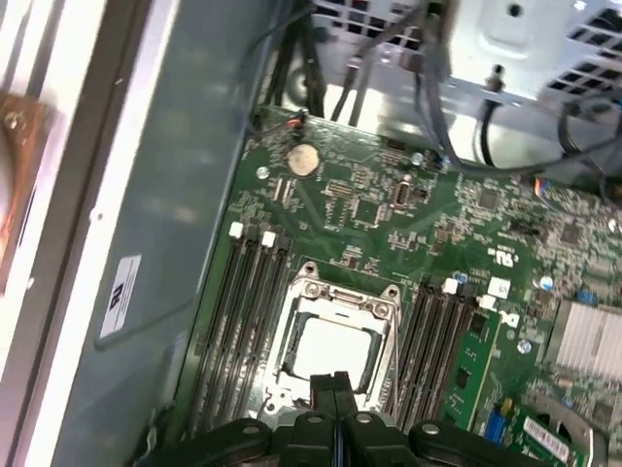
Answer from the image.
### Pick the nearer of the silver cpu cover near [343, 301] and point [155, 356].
Point [155, 356].

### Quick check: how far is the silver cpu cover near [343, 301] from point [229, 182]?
Roughly 0.105 meters.

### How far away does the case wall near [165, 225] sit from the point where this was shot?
Roughly 0.168 meters.

